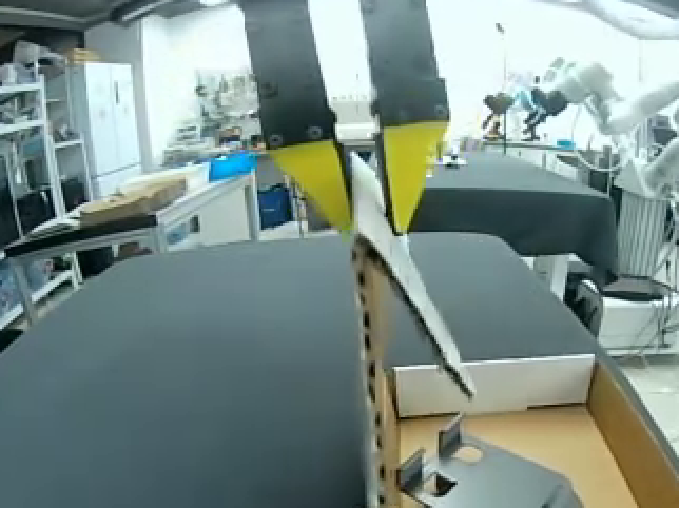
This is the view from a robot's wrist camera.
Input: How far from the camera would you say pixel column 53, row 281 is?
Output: ~2.86 m
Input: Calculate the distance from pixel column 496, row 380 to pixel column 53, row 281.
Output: ~3.43 m
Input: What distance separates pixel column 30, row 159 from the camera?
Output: ~2.82 m
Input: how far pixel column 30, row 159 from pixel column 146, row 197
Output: ~2.44 m
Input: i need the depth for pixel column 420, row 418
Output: ~0.28 m
